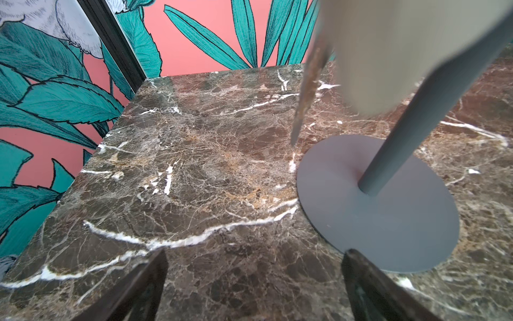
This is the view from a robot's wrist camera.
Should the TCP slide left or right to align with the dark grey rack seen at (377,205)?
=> Right
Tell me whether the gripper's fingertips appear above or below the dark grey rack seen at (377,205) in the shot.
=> Below
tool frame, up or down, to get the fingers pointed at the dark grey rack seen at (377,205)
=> Down
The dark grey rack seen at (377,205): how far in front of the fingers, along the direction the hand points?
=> Around 0.067 metres
